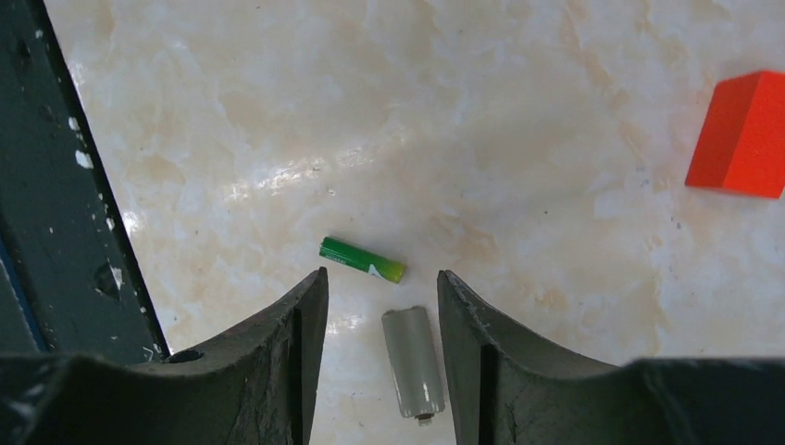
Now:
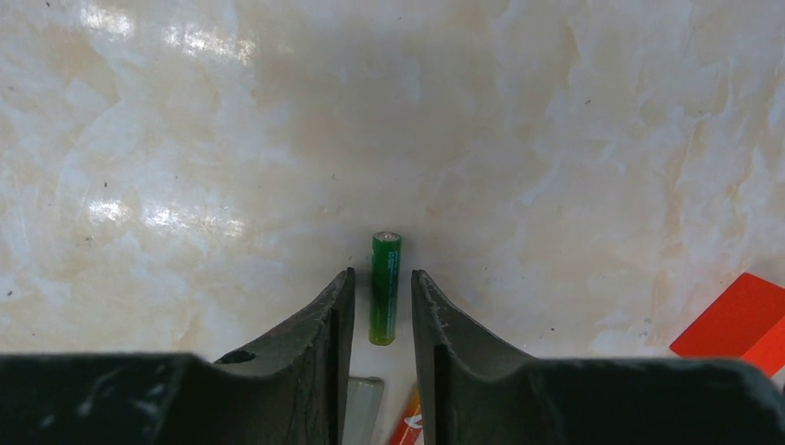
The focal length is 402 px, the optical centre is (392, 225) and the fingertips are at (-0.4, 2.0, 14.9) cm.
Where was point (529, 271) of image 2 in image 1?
[493, 172]
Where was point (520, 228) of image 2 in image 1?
[464, 143]
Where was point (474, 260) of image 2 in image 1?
[441, 183]
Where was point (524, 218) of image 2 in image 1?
[462, 134]
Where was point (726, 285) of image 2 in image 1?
[705, 102]
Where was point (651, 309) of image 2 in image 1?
[635, 157]
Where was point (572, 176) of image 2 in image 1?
[482, 86]
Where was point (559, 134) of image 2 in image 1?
[453, 64]
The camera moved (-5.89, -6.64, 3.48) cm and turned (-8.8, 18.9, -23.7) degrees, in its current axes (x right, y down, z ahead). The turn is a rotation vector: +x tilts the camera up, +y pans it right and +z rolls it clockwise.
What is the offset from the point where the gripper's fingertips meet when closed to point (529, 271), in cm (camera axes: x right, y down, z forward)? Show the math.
Match in image 1: (493, 172)
Lens distortion: small
Corrected for the turn = (493, 172) rotated by (8.8, -18.9, 23.7) degrees = (388, 130)
Parallax in x = 388 - 529 = -141 px
Pixels from centre = 388 - 392 = -4 px
Depth = (focal length × move right - pixels from centre × move ahead) / parallax = (402 × (-5.89) - (-4) × 3.48) / (-141) = (-2367.78 - (-13.92)) / (-141) = -2353.86 / (-141) = 16.7 cm
Right of the camera = (x - centre x) × depth / focal length = (529 - 392) × 16.7 / 402 = 5.7 cm
Down from the camera = (y - centre y) × depth / focal length = (271 - 225) × 16.7 / 402 = 1.9 cm
Offset = (right, down, depth) - fingertips = (5.7, 1.9, 16.7) - (-0.4, 2.0, 14.9) = (6.1, -0.1, 1.8) cm
Would closing now pinch that exact spot? no
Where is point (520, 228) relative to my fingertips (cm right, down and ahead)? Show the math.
Match in image 1: (464, 143)
Lens distortion: small
Corrected for the turn = (464, 143) rotated by (8.8, -18.9, 23.7) degrees = (375, 89)
Parallax in x = 375 - 520 = -145 px
Pixels from centre = 375 - 392 = -17 px
Depth = (focal length × move right - pixels from centre × move ahead) / parallax = (402 × (-5.89) - (-17) × 3.48) / (-145) = (-2367.78 - (-59.16)) / (-145) = -2308.62 / (-145) = 15.9 cm
Right of the camera = (x - centre x) × depth / focal length = (520 - 392) × 15.9 / 402 = 5.1 cm
Down from the camera = (y - centre y) × depth / focal length = (228 - 225) × 15.9 / 402 = 0.1 cm
Offset = (right, down, depth) - fingertips = (5.1, 0.1, 15.9) - (-0.4, 2.0, 14.9) = (5.5, -1.9, 1.0) cm
Would closing now pinch that exact spot? no
